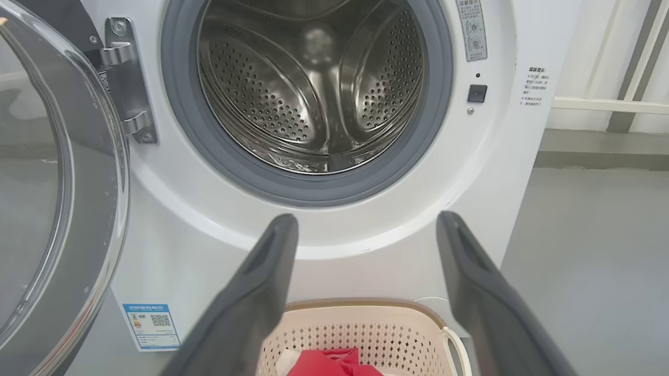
Is the spot at pixel <512, 73> nearer the camera than the spot at pixel <616, 121> is? Return a boolean. True
Based on this photo, what's the distance between the spot at pixel <167, 237> and the spot at pixel <350, 208>? 10.2 inches
camera to the spot at pixel <444, 165> distance pls 19.4 inches
what's the real distance the spot at pixel <616, 121> to the spot at pixel <512, 73> 66.4 inches
From the camera, how far is the spot at pixel <350, 208>? 20.7 inches
Could you estimate how far the spot at pixel <439, 161> is from the camera? 19.3 inches
